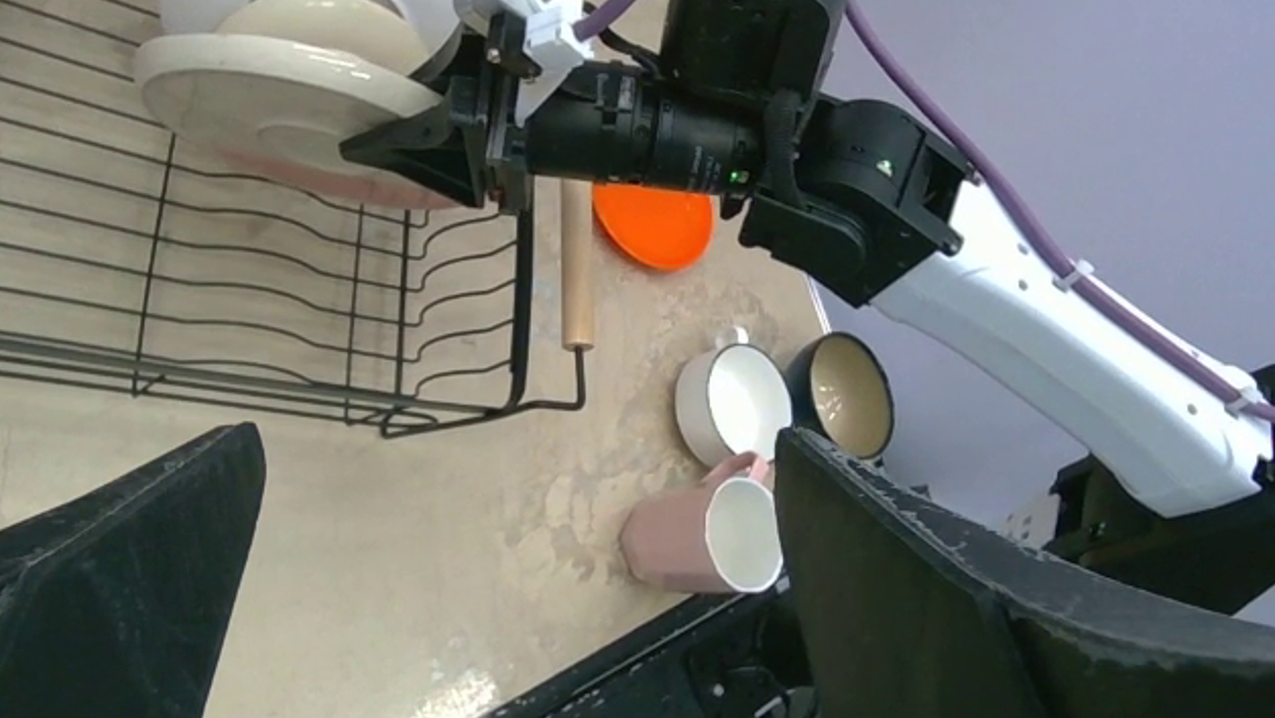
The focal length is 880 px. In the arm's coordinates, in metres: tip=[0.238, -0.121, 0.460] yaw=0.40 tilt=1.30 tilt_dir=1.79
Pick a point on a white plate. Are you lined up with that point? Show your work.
White plate: at (269, 98)
Going straight down, the gripper lands at: (104, 602)
Gap right in the picture ~ 0.003 m
Gap up in the picture ~ 0.221 m
Picture right, in the arm's axes = (cos(yaw), sin(yaw)) = (cos(0.40), sin(0.40)) = (0.921, 0.389)
Picture up, in the arm's axes = (-sin(yaw), cos(yaw)) = (-0.389, 0.921)
Move = gap right * picture right + gap up * picture up = 0.003 * (0.921, 0.389) + 0.221 * (-0.389, 0.921) = (-0.083, 0.205) m
Target = tip + move = (0.238, -0.121) + (-0.083, 0.205) = (0.155, 0.084) m
Length of the move = sqrt((-0.083)**2 + 0.205**2) = 0.221 m
Lined up (within 0.02 m)? 0.221 >= 0.02, so no
